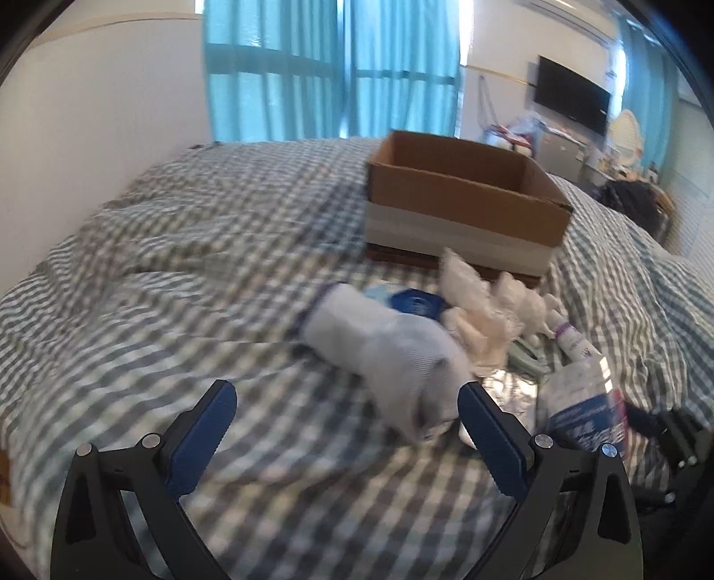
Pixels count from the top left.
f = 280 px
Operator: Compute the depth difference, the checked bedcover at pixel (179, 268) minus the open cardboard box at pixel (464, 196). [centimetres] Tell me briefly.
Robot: Roughly 6.6 cm farther from the camera.
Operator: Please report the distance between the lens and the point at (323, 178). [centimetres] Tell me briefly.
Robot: 42.9 cm.
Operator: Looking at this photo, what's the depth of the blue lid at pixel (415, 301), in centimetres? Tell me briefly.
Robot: Around 22.2 cm.
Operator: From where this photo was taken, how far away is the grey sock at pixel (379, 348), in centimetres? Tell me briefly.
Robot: Somewhere near 14.1 cm.
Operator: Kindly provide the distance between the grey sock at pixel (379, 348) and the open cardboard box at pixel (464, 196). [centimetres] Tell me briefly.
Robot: Looks like 16.8 cm.
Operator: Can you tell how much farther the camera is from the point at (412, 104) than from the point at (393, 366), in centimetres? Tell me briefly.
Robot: Something like 162.7 cm.
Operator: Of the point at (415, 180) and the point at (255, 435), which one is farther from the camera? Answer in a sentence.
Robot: The point at (415, 180), it's more distant.
